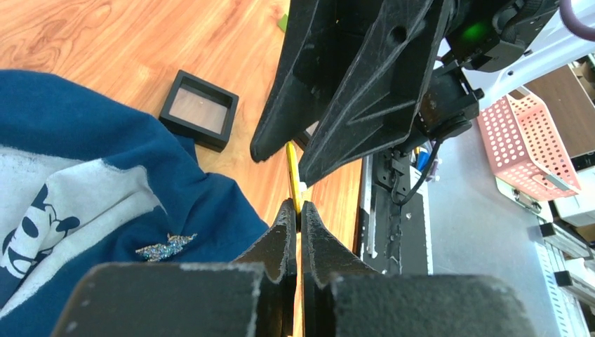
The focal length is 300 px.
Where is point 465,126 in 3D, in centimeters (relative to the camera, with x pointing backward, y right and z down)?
(-38.5, 20.8, -5.8)

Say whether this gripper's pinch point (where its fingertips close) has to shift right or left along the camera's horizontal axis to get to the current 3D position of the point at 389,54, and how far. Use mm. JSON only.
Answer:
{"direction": "right", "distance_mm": 40}

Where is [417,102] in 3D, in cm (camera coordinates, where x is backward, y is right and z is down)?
(-16.7, 6.3, -3.8)

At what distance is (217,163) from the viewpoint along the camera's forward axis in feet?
1.05

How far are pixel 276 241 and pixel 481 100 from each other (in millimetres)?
386

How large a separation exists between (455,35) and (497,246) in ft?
1.51

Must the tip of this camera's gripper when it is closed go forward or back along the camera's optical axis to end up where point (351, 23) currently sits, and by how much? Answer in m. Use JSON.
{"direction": "forward", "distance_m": 0.022}

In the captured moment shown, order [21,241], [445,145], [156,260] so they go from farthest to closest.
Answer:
[445,145] > [156,260] > [21,241]

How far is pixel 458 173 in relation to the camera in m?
0.59

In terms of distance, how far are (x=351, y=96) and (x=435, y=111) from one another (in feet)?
0.99

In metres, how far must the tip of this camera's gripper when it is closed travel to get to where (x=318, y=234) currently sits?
0.05

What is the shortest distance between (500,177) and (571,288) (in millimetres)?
256

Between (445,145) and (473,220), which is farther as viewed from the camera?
(445,145)

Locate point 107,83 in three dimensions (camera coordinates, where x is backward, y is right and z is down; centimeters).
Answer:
(-29.0, -18.9, -8.4)

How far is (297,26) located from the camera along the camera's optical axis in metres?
0.16

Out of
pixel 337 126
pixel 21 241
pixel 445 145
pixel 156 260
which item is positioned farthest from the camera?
pixel 445 145

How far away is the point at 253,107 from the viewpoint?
0.38 meters

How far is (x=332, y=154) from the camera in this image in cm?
15.1

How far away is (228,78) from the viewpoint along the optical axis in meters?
0.38

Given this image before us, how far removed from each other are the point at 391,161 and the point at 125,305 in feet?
1.51

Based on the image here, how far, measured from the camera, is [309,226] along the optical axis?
106 mm

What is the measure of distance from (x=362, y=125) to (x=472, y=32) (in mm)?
146

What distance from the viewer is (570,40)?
1.064ft

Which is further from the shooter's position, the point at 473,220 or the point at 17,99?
the point at 473,220

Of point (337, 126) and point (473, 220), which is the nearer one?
point (337, 126)

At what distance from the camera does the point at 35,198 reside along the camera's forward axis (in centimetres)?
18.0

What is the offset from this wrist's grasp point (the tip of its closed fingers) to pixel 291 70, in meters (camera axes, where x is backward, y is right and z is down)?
(-0.008, -0.005, -0.070)
